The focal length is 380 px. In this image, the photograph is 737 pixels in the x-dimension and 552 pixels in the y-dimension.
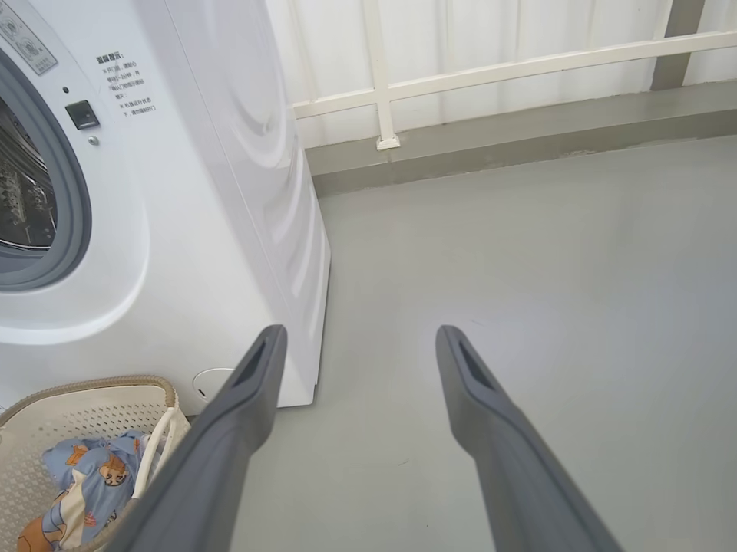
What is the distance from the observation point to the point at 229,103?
38.5 cm

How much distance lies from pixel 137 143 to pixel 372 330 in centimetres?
46.8

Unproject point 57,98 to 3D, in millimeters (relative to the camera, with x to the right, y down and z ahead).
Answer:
(-260, -149, 297)

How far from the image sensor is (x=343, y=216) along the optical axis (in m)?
1.035

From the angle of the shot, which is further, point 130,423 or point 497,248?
point 497,248

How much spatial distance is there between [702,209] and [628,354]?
44.7cm

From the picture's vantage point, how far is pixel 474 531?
0.408 meters

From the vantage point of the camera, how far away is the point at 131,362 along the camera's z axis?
484 millimetres

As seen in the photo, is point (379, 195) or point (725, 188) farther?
point (379, 195)

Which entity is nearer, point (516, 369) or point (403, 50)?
point (516, 369)

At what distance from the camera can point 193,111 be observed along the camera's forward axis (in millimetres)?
314

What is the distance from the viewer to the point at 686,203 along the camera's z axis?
2.619ft

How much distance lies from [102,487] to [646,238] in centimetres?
96.7

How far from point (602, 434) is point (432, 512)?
0.225 meters

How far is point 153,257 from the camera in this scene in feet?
1.245

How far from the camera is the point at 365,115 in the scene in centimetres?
117.9

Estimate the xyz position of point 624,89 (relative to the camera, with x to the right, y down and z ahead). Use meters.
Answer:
(0.797, -0.583, 1.198)

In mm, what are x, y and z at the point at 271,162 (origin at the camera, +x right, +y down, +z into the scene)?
(-131, -154, 507)

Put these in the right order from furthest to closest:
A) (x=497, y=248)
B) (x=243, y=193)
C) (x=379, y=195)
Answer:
(x=379, y=195) > (x=497, y=248) > (x=243, y=193)

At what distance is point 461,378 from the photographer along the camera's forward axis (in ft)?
0.286

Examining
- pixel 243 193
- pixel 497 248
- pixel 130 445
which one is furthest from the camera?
pixel 497 248

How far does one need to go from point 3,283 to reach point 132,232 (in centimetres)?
20.6

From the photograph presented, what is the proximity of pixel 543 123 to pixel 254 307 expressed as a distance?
1.058 meters
